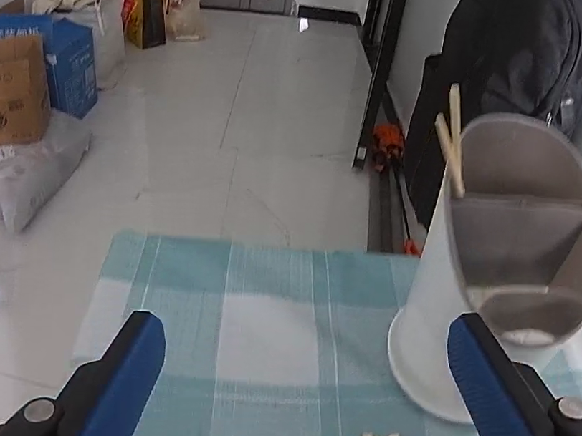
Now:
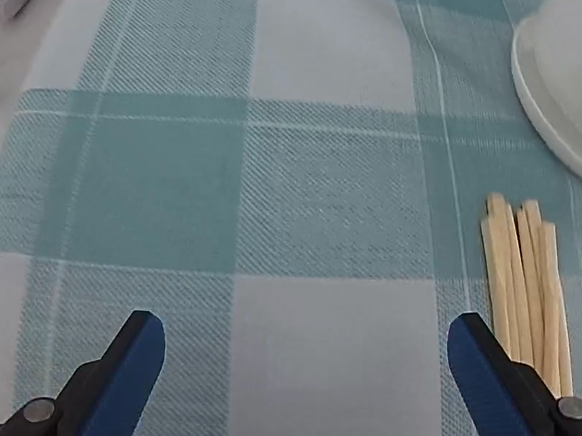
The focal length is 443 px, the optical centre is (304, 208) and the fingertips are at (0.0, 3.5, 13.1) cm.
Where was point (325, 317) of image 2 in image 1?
out of view
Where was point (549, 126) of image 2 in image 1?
[406, 386]
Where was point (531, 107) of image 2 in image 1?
[395, 374]
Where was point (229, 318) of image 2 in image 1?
out of view
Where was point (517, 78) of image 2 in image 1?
[389, 354]
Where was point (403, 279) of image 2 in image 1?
out of view
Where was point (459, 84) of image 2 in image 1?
[348, 364]
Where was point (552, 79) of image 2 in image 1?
[407, 358]
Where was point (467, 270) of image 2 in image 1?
out of view
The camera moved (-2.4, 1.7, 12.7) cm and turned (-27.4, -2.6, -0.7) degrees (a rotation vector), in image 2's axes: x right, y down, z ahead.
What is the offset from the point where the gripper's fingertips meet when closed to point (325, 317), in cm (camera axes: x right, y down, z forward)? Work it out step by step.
Match in image 1: out of view, so can't triangulate
Depth ≈ 14.2 cm
Right of the camera = (x − centre x) × depth ÷ focal length = (325 − 304) × 14.2 ÷ 443 = 0.7 cm
Down from the camera = (y − centre y) × depth ÷ focal length = (317 − 208) × 14.2 ÷ 443 = 3.5 cm
From the fingertips = (right, down, depth) − fingertips = (0.7, 3.5, 14.2) − (0.0, 3.5, 13.1) = (0.7, 0.0, 1.1) cm
Would closing now pinch that exact spot? maybe
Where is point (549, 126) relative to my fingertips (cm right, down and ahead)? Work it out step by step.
Match in image 1: (406, 386)
Lens distortion: too large to triangulate
Depth ≈ 16.7 cm
Right of the camera ≈ 10.6 cm
Down from the camera ≈ -3.5 cm
From the fingertips = (right, down, depth) − fingertips = (10.6, -3.5, 16.7) − (0.0, 3.5, 13.1) = (10.6, -7.0, 3.6) cm
Would closing now pinch that exact spot? no
